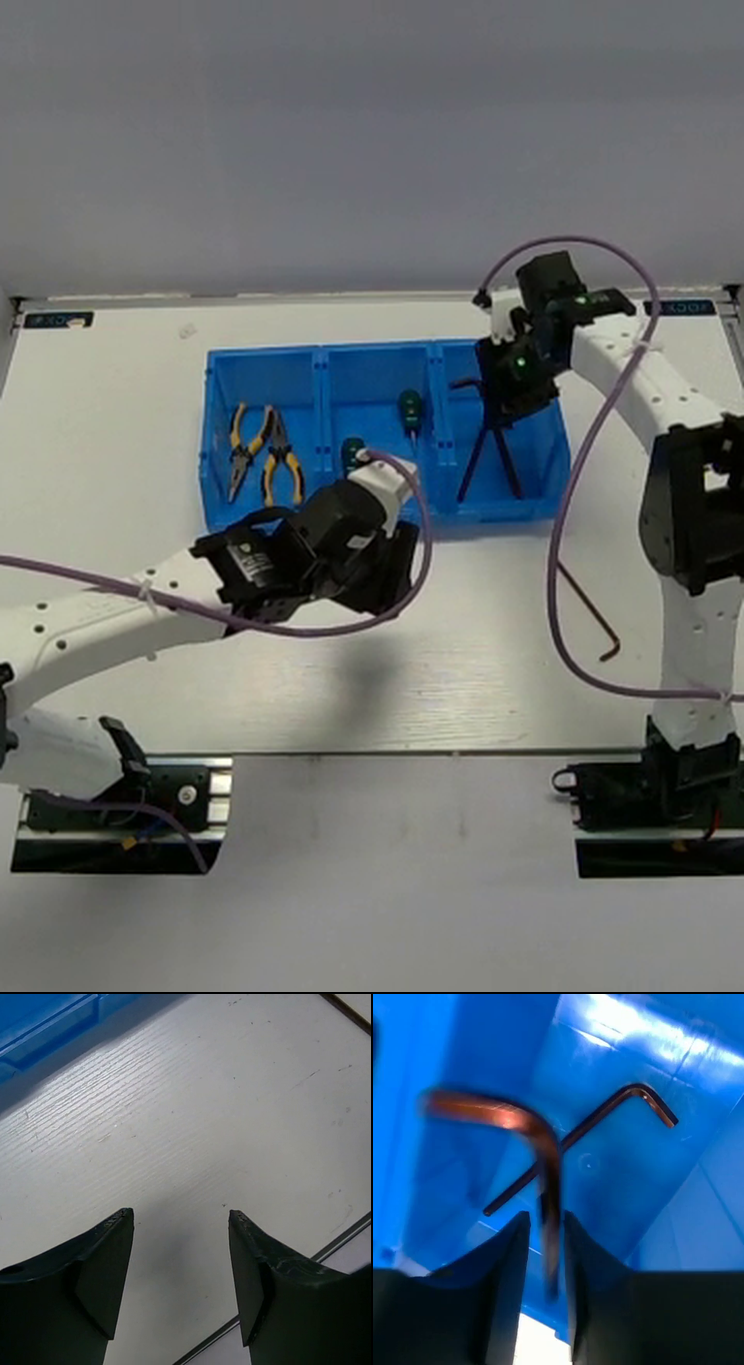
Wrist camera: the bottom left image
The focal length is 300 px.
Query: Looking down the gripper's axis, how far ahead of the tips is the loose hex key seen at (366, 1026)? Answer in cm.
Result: Estimated 22.1 cm.
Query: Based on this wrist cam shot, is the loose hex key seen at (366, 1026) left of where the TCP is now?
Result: No.
